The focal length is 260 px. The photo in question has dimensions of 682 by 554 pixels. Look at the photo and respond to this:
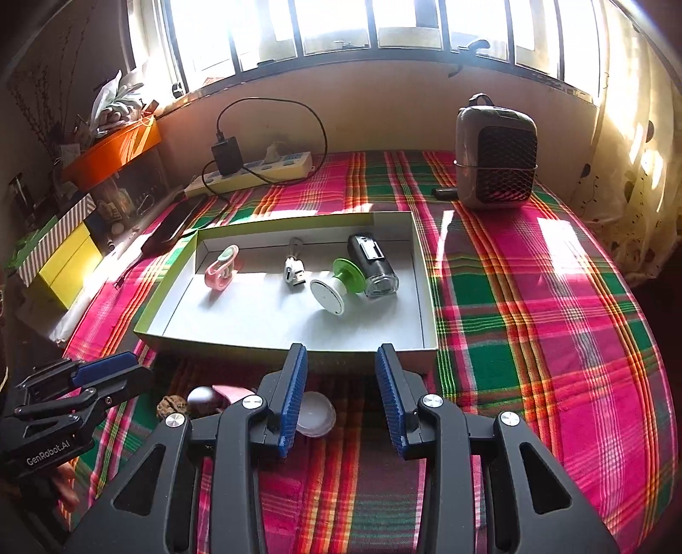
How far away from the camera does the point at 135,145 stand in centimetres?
36.4

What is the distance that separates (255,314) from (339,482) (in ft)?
0.50

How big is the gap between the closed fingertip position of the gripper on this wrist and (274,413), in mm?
59

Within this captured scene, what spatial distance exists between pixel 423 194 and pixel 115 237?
0.63 meters

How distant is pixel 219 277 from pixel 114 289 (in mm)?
225

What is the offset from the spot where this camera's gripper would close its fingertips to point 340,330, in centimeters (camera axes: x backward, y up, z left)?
(-7.0, 0.2, 0.0)

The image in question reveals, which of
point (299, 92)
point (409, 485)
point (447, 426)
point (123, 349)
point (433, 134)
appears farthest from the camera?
point (433, 134)

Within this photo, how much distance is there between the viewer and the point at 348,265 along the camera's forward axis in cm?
20.1

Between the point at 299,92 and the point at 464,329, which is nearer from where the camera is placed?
the point at 464,329

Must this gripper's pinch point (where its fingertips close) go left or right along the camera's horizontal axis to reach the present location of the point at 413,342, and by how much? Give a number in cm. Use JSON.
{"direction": "right", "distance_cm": 5.3}

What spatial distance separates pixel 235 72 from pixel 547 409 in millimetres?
692

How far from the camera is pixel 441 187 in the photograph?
349mm

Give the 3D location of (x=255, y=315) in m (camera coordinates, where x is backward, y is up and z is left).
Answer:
(-0.221, -0.026, 0.074)

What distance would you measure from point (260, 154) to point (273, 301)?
42.7cm

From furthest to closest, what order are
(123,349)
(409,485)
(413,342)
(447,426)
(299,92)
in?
(299,92) > (123,349) > (413,342) > (409,485) > (447,426)

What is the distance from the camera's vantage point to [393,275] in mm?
207

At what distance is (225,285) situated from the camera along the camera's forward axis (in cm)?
24.7

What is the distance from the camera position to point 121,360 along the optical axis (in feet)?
0.46

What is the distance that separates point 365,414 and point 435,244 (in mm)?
183

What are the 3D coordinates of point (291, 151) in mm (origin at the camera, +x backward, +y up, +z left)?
(-498, 286, 101)

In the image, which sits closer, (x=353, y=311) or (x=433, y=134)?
(x=353, y=311)

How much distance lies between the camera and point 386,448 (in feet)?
0.45

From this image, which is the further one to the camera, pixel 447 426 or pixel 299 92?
pixel 299 92

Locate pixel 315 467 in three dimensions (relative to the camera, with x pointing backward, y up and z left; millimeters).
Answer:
(-132, -111, 15)

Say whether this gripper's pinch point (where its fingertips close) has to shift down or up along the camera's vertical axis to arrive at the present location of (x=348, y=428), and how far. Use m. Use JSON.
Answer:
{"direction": "down", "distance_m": 0.053}

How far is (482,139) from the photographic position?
0.734ft

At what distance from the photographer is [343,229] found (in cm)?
26.0
